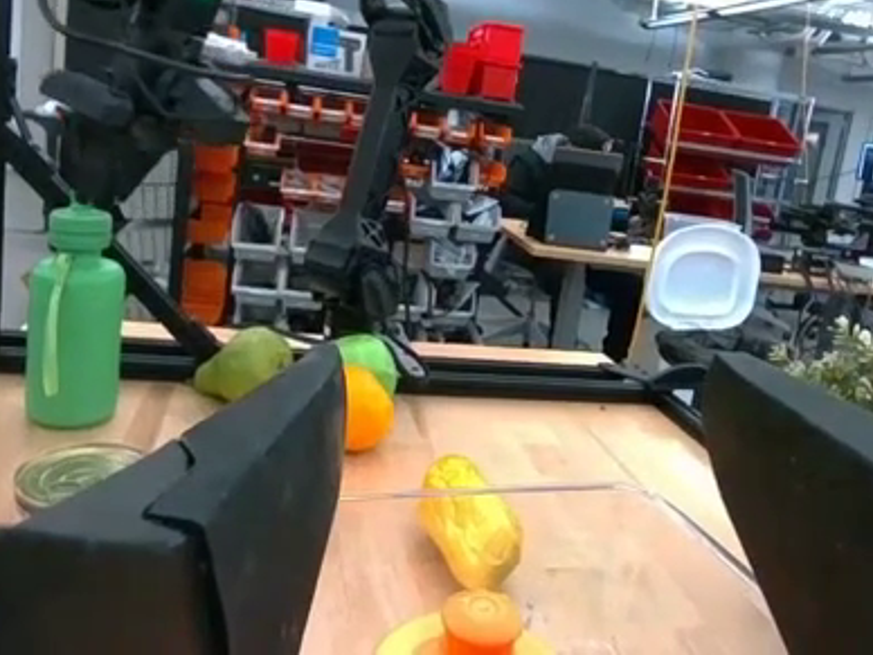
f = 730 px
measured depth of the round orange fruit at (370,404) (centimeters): 62.9
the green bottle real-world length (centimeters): 18.2
